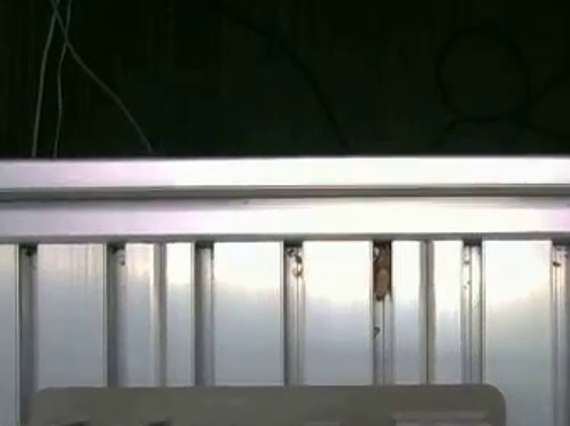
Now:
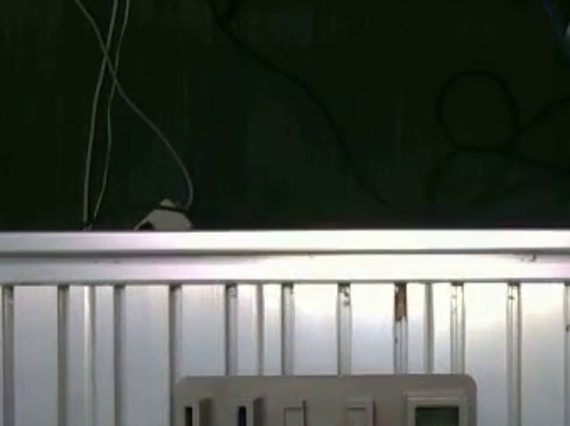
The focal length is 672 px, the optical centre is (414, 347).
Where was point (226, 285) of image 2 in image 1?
[109, 245]
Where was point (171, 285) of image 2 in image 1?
[21, 244]
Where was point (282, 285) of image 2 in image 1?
[196, 244]
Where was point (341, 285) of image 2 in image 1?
[289, 244]
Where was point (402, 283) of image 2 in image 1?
[384, 241]
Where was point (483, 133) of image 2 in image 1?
[489, 99]
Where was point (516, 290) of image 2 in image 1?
[565, 252]
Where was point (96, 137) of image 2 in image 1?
[45, 106]
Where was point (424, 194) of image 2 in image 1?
hidden
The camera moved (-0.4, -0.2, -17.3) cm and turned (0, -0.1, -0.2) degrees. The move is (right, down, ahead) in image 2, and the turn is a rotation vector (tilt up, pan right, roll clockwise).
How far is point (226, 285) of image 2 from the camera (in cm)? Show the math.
Same point in image 1: (109, 245)
Lens distortion: small
Without the rotation = (109, 245) rotated by (0, 0.1, 0.2) degrees = (111, 244)
Disparity in x = 111 − 226 = -115 px
Pixels from centre = 111 − 414 = -303 px
Depth = (focal length × move right − pixels from centre × move ahead) / disparity = (672 × (-0.4) − (-303) × (-17.3)) / (-115) = (-268.8 − 5241.9) / (-115) = -5510.7 / (-115) = 47.9 cm
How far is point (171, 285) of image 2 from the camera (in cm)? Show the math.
Same point in image 1: (21, 244)
Lens distortion: small
Without the rotation = (21, 244) rotated by (0, 0.1, 0.2) degrees = (23, 243)
Disparity in x = 23 − 171 = -148 px
Pixels from centre = 23 − 414 = -391 px
Depth = (focal length × move right − pixels from centre × move ahead) / disparity = (672 × (-0.4) − (-391) × (-17.3)) / (-148) = (-268.8 − 6764.3) / (-148) = -7033.1 / (-148) = 47.5 cm
